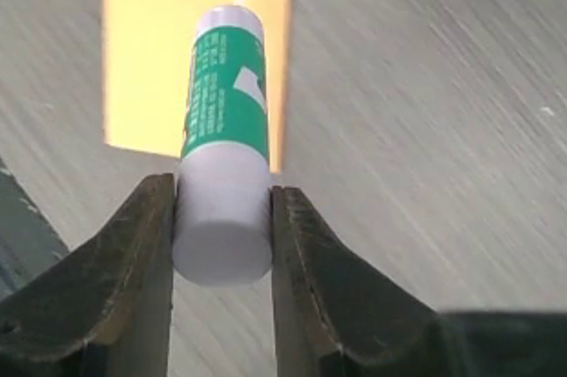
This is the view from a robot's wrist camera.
**Camera distance of the glue stick seen at column 223, row 177 (centimeters)? Round it.**
14 cm

**Could a parallel gripper set to 4 cm close around the glue stick seen at column 223, row 177?**
yep

